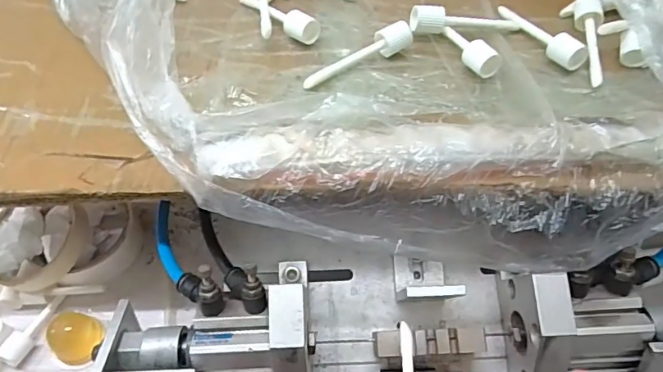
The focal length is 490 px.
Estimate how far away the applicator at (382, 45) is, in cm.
33.3
